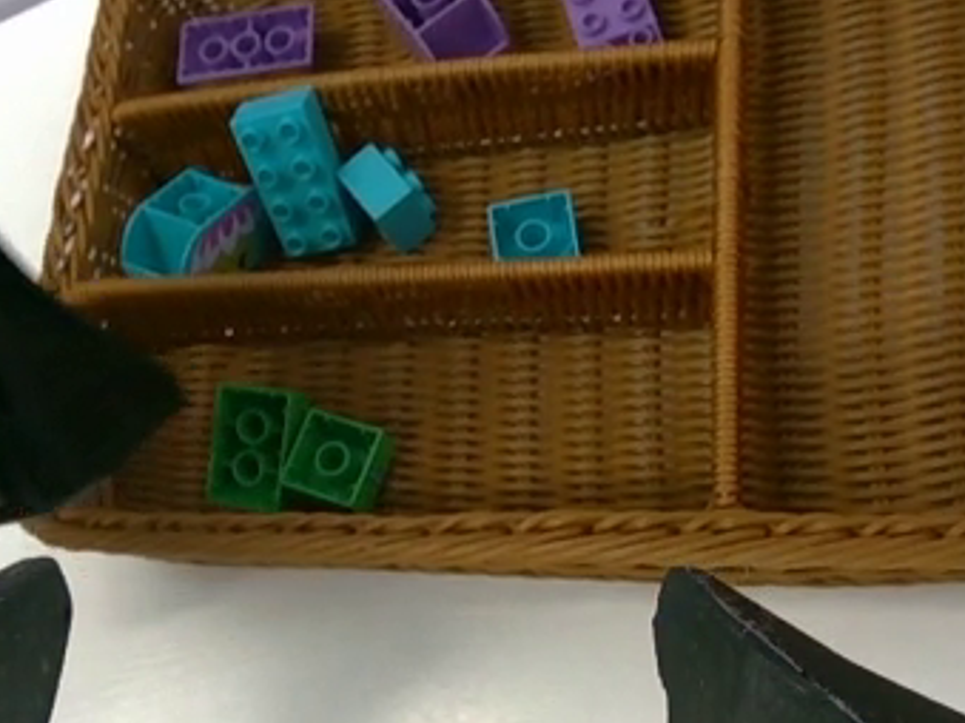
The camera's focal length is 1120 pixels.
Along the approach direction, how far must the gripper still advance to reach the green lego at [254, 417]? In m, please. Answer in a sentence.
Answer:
The approach-axis offset between the TCP and the green lego at [254, 417] is 0.209 m.
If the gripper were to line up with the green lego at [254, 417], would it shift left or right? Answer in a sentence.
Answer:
With the gripper as reference, the green lego at [254, 417] sits to the left.
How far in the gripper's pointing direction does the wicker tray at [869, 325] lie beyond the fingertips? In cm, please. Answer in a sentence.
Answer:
The forward offset of the wicker tray at [869, 325] from the gripper's fingertips along the gripper's axis is 21.0 cm.
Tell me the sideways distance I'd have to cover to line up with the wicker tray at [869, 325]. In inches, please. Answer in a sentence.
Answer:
The horizontal offset in the image from the tool tip to the wicker tray at [869, 325] is 6.8 in right.
